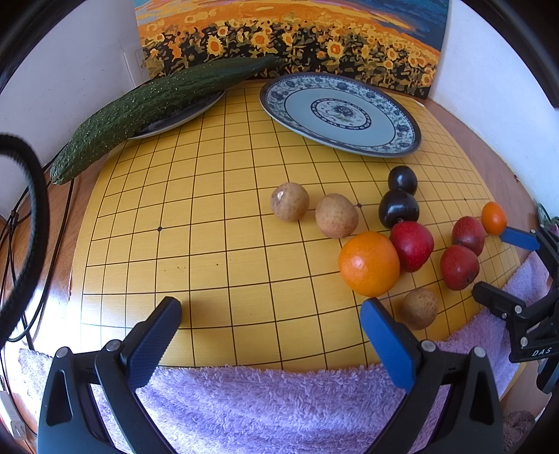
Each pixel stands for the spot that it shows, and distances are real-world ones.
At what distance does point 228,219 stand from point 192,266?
39 millimetres

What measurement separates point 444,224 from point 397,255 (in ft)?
0.289

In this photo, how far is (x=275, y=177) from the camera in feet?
0.505

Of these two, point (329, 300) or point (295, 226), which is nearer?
point (329, 300)

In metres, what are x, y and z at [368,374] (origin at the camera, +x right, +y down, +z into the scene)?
(0.049, 0.068, 0.083)

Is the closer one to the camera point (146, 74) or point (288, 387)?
point (288, 387)

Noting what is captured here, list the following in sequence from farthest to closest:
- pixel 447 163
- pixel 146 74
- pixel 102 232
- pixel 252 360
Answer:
pixel 146 74 > pixel 447 163 > pixel 102 232 > pixel 252 360

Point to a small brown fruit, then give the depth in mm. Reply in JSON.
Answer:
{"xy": [419, 308], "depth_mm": 91}

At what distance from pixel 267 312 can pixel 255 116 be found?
0.185 meters

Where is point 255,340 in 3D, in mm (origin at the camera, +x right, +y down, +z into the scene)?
(-8, 54, 105)

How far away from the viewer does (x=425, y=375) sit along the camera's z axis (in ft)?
0.144

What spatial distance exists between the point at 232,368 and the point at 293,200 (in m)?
0.095

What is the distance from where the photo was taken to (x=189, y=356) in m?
0.100

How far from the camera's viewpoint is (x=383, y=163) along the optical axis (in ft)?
0.541

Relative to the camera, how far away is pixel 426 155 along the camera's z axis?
0.581 ft

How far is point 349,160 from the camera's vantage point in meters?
0.165

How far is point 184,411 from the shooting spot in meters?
0.077

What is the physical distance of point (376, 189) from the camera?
0.496 feet
